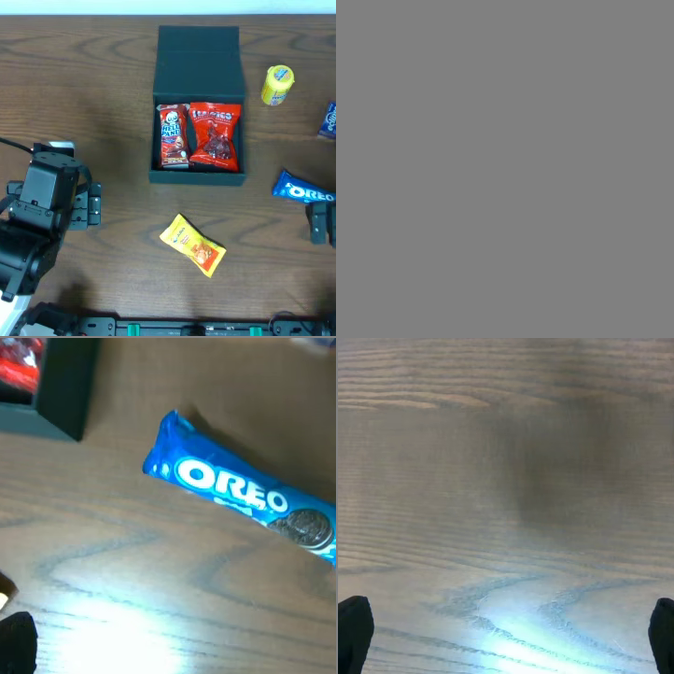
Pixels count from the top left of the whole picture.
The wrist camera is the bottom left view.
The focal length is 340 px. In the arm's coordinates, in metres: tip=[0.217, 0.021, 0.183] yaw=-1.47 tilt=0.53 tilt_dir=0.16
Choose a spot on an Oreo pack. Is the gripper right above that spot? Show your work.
Oreo pack: pixel (259, 493)
Where the gripper would land: (201, 577)
Offset right in the image ≈ 0.043 m
Offset up in the image ≈ 0.064 m
Image right, in the arm's axes = (cos(yaw), sin(yaw)) = (cos(-1.47), sin(-1.47)) = (0.101, -0.995)
Image up, in the arm's axes = (-sin(yaw), cos(yaw)) = (0.995, 0.101)
Move = offset right × image right + offset up × image up = 0.043 × (0.101, -0.995) + 0.064 × (0.995, 0.101) = (0.068, -0.036) m
New position = tip + move = (0.217, 0.021) + (0.068, -0.036) = (0.285, -0.015) m
Distance to move = √(0.068² + (-0.036)²) = 0.077 m
Lined up (within 0.02 m)? 0.077 ≥ 0.02, so no
